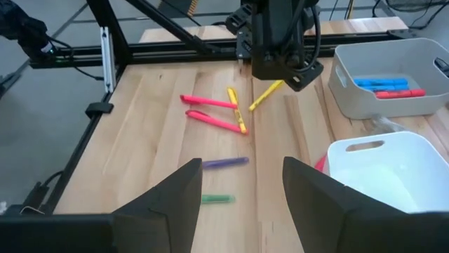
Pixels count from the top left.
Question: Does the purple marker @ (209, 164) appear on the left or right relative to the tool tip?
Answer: Should be left.

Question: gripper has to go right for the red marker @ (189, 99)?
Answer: no

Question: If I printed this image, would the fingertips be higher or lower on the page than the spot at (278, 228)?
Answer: In the image, the fingertips appear higher than the spot at (278, 228).

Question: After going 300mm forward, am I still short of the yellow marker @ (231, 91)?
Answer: yes

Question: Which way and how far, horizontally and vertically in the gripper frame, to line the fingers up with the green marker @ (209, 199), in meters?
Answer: It's 0.031m left and 0.177m down.

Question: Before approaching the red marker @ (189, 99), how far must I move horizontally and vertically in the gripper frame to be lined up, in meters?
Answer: The gripper should go 0.082m left and 0.060m down.

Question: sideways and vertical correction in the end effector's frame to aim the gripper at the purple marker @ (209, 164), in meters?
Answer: Move the gripper 0.033m left and 0.144m down.

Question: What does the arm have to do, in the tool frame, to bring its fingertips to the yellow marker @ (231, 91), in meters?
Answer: Go 0.010m right, 0.045m down and 0.404m forward.

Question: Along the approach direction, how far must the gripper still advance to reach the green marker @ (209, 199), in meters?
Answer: Something like 0.203m.

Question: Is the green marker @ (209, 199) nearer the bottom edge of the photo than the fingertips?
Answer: Yes.

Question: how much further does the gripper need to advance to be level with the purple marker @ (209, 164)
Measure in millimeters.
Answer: Around 253mm forward.

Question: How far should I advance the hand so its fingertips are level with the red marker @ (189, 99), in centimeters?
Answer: The red marker @ (189, 99) is 38.9cm ahead.

